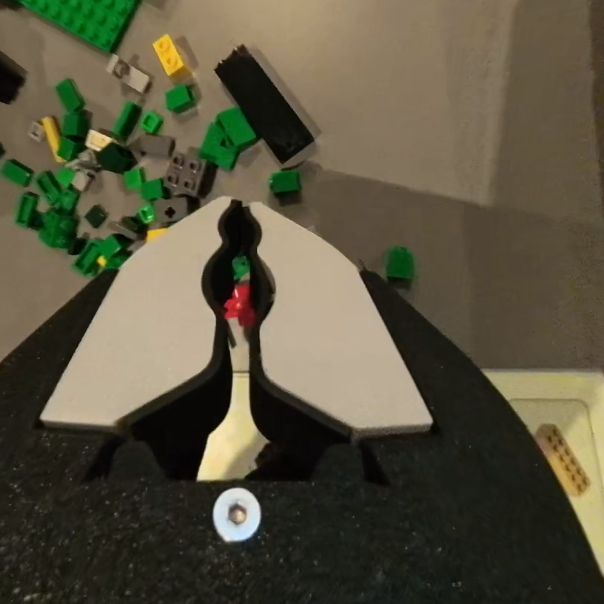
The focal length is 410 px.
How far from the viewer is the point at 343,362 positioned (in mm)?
78

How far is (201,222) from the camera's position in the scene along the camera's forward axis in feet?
0.35

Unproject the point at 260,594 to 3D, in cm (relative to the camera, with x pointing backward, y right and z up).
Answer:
(-4.9, -0.5, -3.0)

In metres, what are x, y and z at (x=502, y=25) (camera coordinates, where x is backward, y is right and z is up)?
(-0.142, 0.071, 0.100)

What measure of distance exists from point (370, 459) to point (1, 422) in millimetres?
57

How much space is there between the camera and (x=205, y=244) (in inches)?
3.90

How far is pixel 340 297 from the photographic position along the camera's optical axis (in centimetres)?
9.1

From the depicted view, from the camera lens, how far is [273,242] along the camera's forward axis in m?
0.10

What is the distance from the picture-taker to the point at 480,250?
6.18 inches

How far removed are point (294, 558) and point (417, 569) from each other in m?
0.01

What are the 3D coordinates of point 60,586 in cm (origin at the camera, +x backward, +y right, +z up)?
(-4.6, -2.6, -3.0)

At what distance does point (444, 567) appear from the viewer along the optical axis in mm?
54

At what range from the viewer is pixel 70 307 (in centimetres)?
7.9

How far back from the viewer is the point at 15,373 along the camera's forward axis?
67mm
